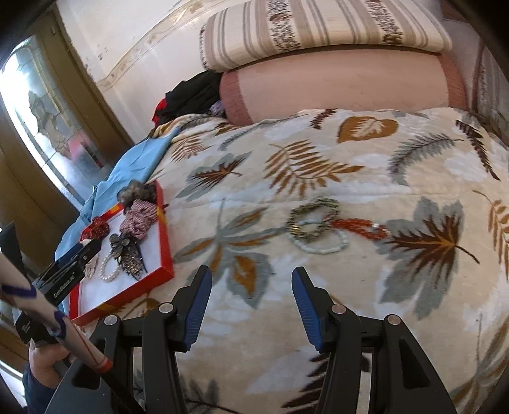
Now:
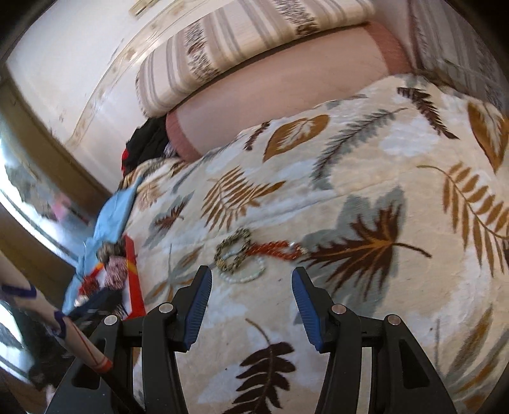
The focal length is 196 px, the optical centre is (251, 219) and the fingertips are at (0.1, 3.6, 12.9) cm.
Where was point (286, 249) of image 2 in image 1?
[369, 228]
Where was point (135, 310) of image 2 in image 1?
[163, 266]
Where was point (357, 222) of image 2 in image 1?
[429, 220]
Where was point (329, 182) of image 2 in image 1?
[405, 180]
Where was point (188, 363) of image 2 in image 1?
[239, 343]
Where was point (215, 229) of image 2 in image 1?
[284, 194]
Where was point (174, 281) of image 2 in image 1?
[225, 241]
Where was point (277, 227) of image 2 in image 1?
[360, 206]
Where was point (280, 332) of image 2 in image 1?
[366, 310]
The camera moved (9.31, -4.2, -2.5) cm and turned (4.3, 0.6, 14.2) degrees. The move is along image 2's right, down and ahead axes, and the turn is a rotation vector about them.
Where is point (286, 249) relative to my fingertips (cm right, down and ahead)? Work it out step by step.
Same point in image 1: (369, 228)
Lens distortion: too large to triangulate
Depth by eye ≈ 21.9 cm
Right of the camera = (x − centre x) × depth ÷ focal length = (286 − 251) × 21.9 ÷ 196 = 3.9 cm
Down from the camera = (y − centre y) × depth ÷ focal length = (249 − 219) × 21.9 ÷ 196 = 3.4 cm
From the fingertips = (right, down, depth) − fingertips = (3.9, 3.4, 21.9) − (0.1, 3.6, 12.9) = (3.8, -0.2, 9.0) cm
Is that point where the fingertips would close? no
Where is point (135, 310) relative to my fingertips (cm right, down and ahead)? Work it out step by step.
Same point in image 1: (163, 266)
Lens distortion: too large to triangulate
Depth by eye ≈ 25.3 cm
Right of the camera ≈ -19.0 cm
Down from the camera ≈ 14.8 cm
From the fingertips = (right, down, depth) − fingertips = (-19.0, 14.8, 25.3) − (0.1, 3.6, 12.9) = (-19.1, 11.2, 12.4) cm
Is that point where the fingertips would close? no
